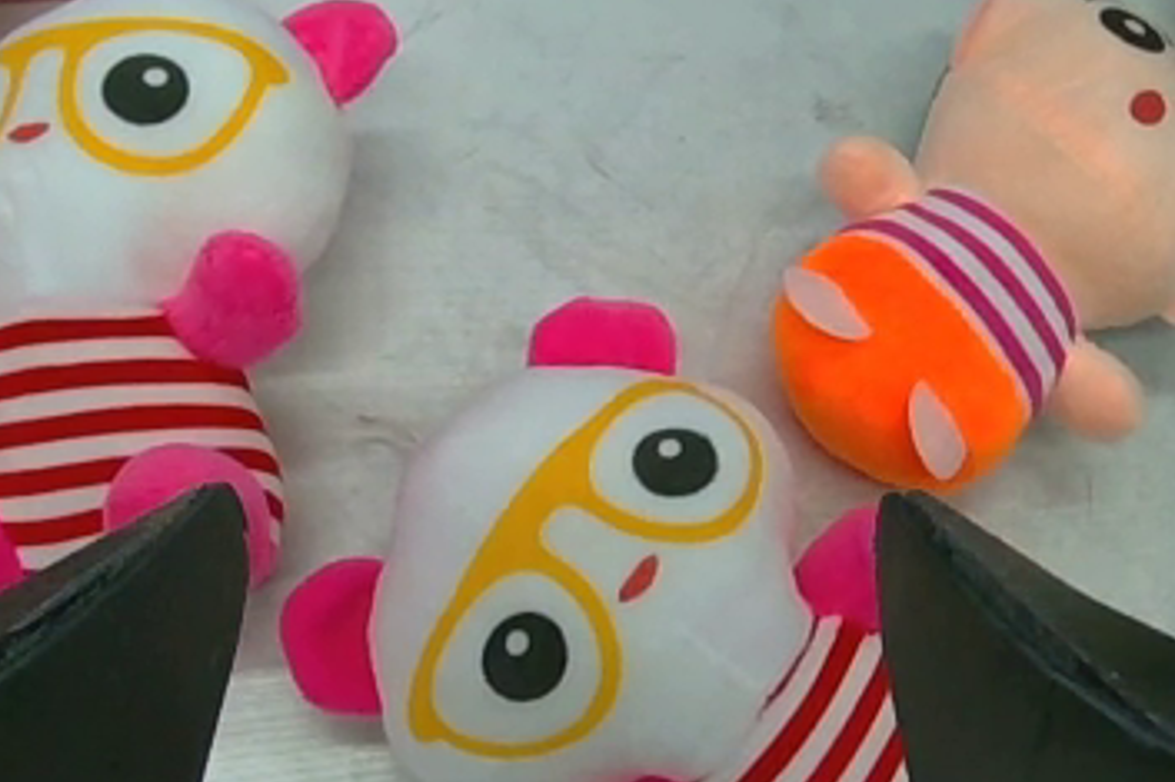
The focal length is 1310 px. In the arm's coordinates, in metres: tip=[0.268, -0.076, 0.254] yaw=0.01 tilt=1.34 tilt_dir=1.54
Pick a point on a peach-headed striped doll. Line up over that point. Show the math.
Peach-headed striped doll: pixel (1076, 191)
Spot straight below the gripper: (481, 765)
Gap right in the image: about 0.159 m
Gap up in the image: about 0.158 m
Image right, in the arm's axes = (cos(yaw), sin(yaw)) = (cos(0.01), sin(0.01)) = (1.000, 0.010)
Image up, in the arm's axes = (-sin(yaw), cos(yaw)) = (-0.010, 1.000)
Move = gap right * image right + gap up * image up = 0.159 * (1.000, 0.010) + 0.158 * (-0.010, 1.000) = (0.157, 0.160) m
New position = tip + move = (0.268, -0.076) + (0.157, 0.160) = (0.425, 0.084) m
Length of the move = sqrt(0.157^2 + 0.160^2) = 0.224 m
Already lined up (within 0.02 m)? 0.224 >= 0.02, so no
